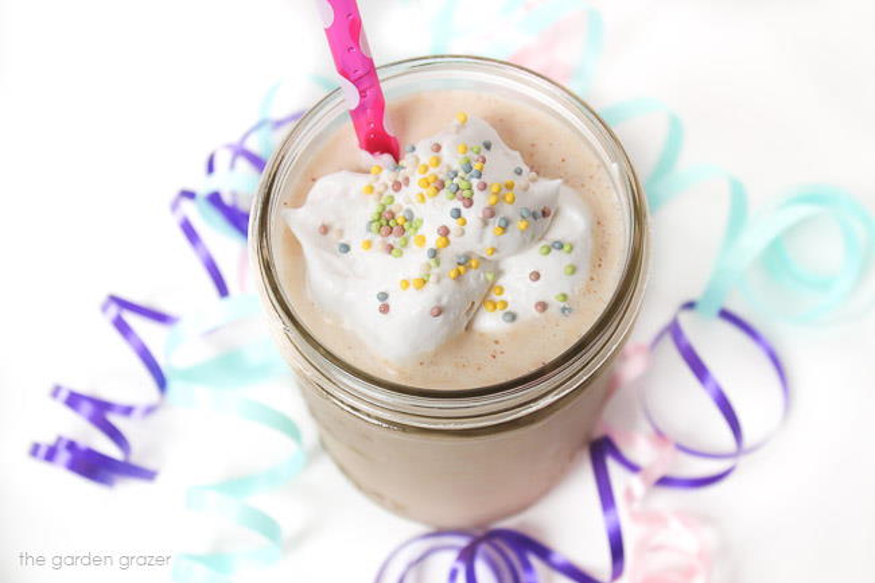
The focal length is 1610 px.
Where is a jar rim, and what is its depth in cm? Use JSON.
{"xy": [465, 395], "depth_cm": 33.9}
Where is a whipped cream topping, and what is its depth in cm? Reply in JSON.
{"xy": [440, 243], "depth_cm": 35.1}
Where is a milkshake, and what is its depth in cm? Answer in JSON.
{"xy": [455, 284], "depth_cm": 34.8}
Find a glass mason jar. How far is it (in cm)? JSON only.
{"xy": [461, 424], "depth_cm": 35.0}
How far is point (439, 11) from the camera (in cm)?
48.9
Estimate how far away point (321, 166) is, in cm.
38.2
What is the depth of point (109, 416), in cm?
43.2
